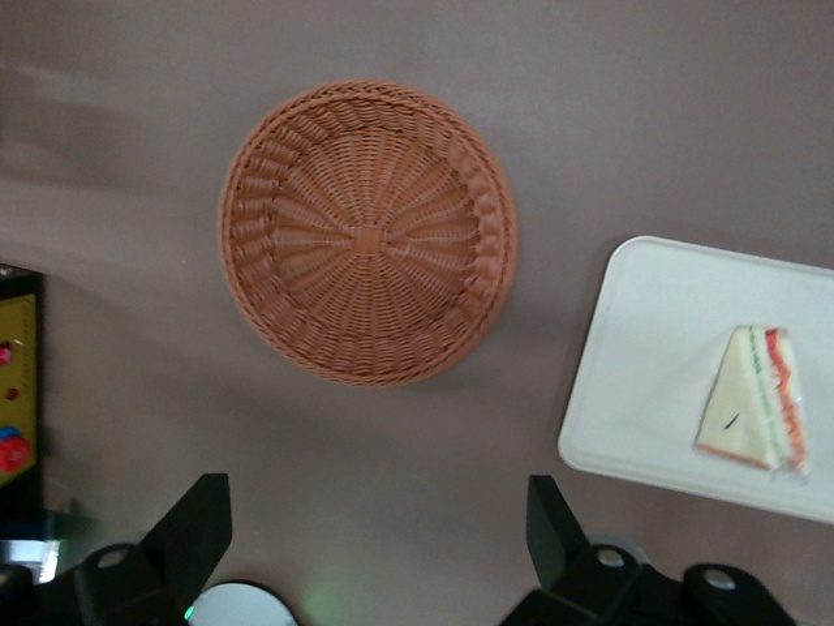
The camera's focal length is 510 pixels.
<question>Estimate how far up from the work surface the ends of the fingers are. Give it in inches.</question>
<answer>The tips are 15.4 inches up.</answer>
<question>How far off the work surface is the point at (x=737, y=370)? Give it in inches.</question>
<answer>Its height is 0.7 inches.</answer>
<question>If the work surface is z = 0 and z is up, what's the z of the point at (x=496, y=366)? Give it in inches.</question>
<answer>It's 0.0 inches up.</answer>
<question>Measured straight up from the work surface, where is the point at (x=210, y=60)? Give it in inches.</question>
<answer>It's 0.0 inches up.</answer>
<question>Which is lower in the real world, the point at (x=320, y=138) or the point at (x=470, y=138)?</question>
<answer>It's the point at (x=320, y=138).</answer>
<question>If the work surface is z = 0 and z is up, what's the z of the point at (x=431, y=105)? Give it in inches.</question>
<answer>It's 2.4 inches up.</answer>
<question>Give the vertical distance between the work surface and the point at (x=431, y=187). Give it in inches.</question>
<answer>It's 0.6 inches up.</answer>
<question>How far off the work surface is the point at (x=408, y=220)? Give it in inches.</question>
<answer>Its height is 0.7 inches.</answer>
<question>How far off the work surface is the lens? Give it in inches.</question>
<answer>It's 21.1 inches up.</answer>
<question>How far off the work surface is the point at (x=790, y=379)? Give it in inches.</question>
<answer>Its height is 1.7 inches.</answer>
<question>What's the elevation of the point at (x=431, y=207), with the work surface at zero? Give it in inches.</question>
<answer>Its height is 0.6 inches.</answer>
